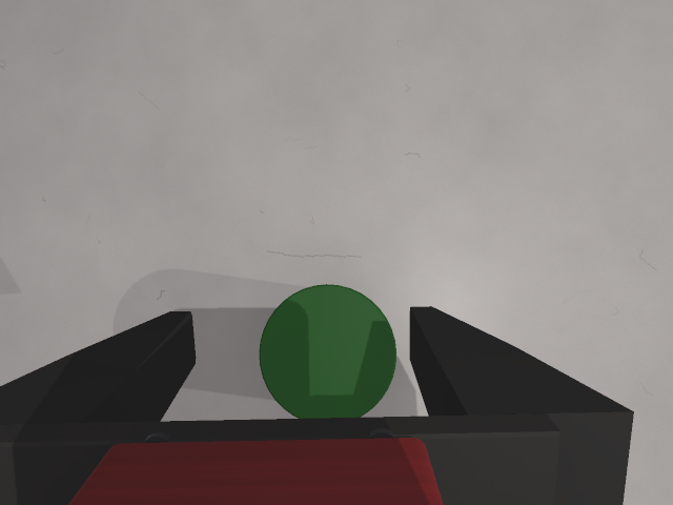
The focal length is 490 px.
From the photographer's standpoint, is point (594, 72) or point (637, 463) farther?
point (594, 72)

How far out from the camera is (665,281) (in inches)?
9.16

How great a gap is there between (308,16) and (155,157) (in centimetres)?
11.4

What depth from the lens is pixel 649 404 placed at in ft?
0.74

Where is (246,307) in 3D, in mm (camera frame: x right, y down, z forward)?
(-46, 28, 248)

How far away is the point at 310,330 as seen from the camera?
0.20 m

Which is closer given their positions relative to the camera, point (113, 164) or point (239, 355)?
point (239, 355)

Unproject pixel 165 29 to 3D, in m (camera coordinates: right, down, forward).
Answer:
(-0.096, -0.125, 0.275)

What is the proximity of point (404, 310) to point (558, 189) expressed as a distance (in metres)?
0.10

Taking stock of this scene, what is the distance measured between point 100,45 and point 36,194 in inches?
3.58

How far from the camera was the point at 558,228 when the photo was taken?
0.24m

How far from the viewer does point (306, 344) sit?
0.20 m

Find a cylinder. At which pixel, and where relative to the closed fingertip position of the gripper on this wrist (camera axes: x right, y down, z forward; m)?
(327, 354), offset (0.007, 0.017, 0.056)

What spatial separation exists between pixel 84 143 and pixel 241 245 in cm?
10.7

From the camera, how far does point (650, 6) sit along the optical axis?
25.3 cm

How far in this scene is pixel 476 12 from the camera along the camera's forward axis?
0.856ft

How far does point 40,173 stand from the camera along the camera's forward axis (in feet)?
0.88
